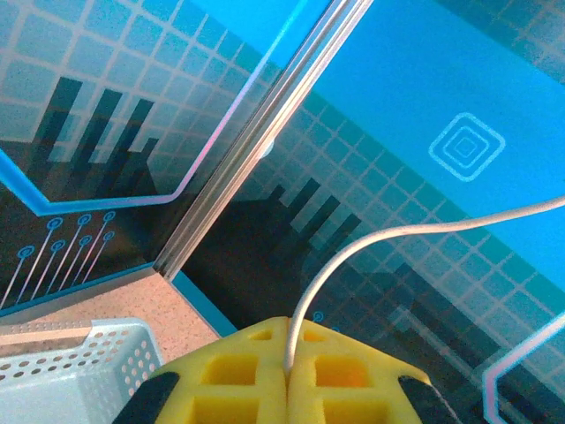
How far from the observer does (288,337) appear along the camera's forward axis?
74 mm

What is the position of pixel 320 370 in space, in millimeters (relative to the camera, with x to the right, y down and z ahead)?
(8, 33, 71)

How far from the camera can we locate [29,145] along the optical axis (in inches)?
11.58

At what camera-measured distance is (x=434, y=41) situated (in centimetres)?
46.8

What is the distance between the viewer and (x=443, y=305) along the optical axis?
0.503 metres

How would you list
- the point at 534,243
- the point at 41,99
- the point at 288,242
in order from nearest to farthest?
the point at 41,99 < the point at 534,243 < the point at 288,242

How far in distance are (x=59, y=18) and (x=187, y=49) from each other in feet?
0.423

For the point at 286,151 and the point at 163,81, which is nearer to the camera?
the point at 163,81

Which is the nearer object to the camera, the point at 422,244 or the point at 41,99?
the point at 41,99

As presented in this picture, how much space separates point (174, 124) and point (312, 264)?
0.307 meters

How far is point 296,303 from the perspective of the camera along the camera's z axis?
0.590 m

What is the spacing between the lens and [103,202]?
0.421 m

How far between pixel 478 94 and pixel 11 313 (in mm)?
661

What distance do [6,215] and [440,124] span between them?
52.3cm

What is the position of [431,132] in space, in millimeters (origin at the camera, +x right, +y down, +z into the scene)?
(210, -111, 483)

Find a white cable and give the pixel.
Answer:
(397, 231)

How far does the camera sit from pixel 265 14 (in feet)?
1.327

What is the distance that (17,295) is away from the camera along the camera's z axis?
415 millimetres
